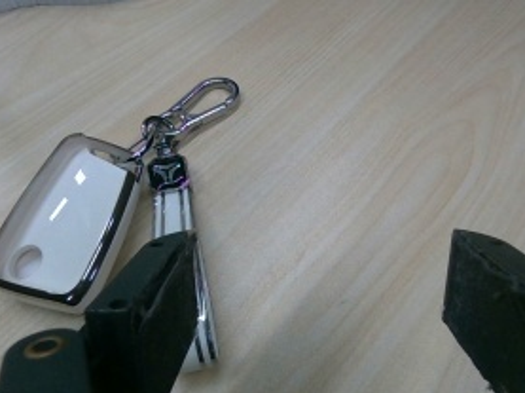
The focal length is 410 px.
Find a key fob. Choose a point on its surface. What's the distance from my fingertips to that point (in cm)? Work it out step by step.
Where the fingertips would meet: at (325, 255), depth ≈ 11.4 cm
Key fob: at (48, 261), depth ≈ 14.2 cm
Ahead = object depth - fingertip depth = 14.2 - 11.4 = 2.8 cm
Right of the fingertips ≈ -9.3 cm
Down from the fingertips ≈ 0.4 cm
Total distance = √(ahead² + right² + down²) = √(2.8² + (-9.3)² + 0.4²) = 9.7 cm
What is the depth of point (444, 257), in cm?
15.9
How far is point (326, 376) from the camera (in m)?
0.137
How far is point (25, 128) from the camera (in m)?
0.187
